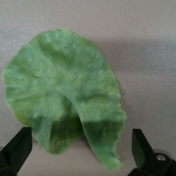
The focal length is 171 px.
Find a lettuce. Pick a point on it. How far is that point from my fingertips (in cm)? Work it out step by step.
Where the fingertips would meet: pixel (82, 136), depth ≈ 16.4 cm
Lettuce: pixel (62, 97), depth ≈ 16.1 cm
Forward = object depth - fingertip depth = 16.1 - 16.4 = -0.3 cm
Right of the fingertips ≈ -1.8 cm
Down from the fingertips ≈ -3.8 cm
Straight-line distance = √(forward² + right² + down²) = √((-0.3)² + (-1.8)² + (-3.8)²) = 4.2 cm
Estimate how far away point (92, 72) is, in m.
0.159
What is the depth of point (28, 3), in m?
0.156
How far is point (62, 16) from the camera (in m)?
0.158
